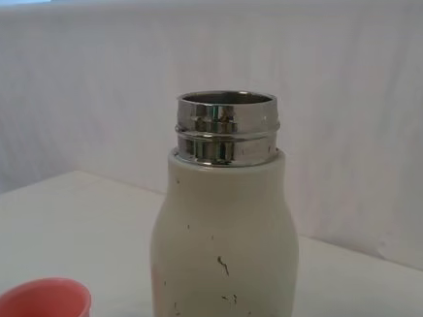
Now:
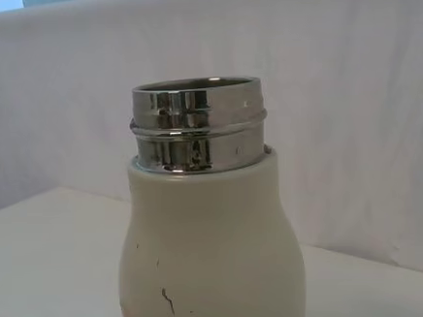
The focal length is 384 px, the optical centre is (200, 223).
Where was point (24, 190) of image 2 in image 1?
[43, 171]
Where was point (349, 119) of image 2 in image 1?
[348, 124]
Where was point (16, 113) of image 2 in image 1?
[42, 98]
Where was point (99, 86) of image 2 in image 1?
[123, 79]
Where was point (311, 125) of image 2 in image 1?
[315, 127]
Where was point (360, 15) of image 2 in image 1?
[363, 32]
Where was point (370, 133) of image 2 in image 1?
[365, 137]
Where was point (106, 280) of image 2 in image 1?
[121, 254]
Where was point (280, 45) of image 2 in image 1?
[292, 53]
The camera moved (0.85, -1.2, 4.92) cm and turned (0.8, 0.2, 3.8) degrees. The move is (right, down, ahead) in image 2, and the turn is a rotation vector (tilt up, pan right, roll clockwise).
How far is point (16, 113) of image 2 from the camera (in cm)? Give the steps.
In image 1: (42, 98)
Lens distortion: small
Without the rotation = (42, 98) rotated by (-0.8, -0.2, -3.8) degrees = (33, 114)
Shift in x = 33 - 16 = 17 px
Pixels from centre = 33 - 200 = -167 px
Depth = (focal length * move right - pixels from centre * move ahead) / shift = (384 * 0.85 - (-167) * 4.92) / 17 = (326.4 - (-821.64)) / 17 = 1148.04 / 17 = 67.5 cm
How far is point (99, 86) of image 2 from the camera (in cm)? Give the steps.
In image 1: (123, 79)
Lens distortion: small
Without the rotation = (123, 79) rotated by (-0.8, -0.2, -3.8) degrees = (113, 90)
Shift in x = 113 - 99 = 14 px
Pixels from centre = 113 - 200 = -87 px
Depth = (focal length * move right - pixels from centre * move ahead) / shift = (384 * 0.85 - (-87) * 4.92) / 14 = (326.4 - (-428.04)) / 14 = 754.44 / 14 = 53.9 cm
